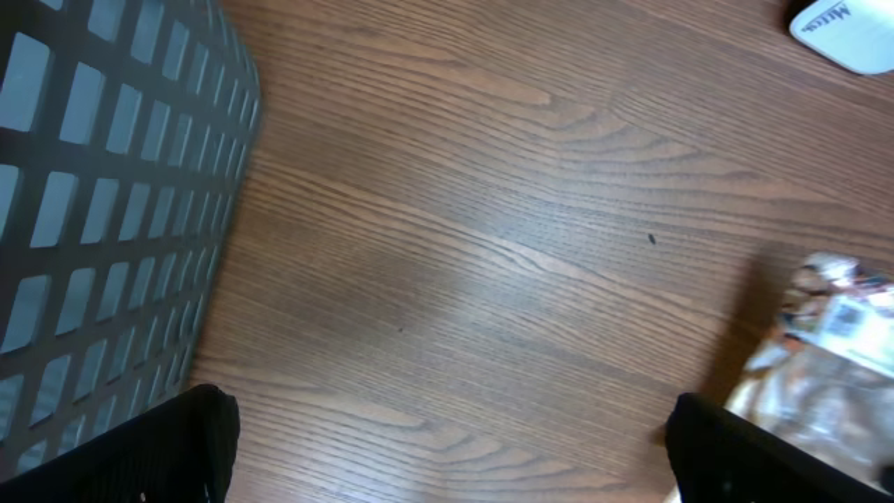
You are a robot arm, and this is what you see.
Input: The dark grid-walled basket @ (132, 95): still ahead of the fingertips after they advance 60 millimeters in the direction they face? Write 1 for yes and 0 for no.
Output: 1
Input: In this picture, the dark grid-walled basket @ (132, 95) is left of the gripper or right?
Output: Pretty sure it's left.
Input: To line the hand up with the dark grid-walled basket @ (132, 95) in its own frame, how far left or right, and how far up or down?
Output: The gripper should go 126 millimeters to the left and 50 millimeters up.
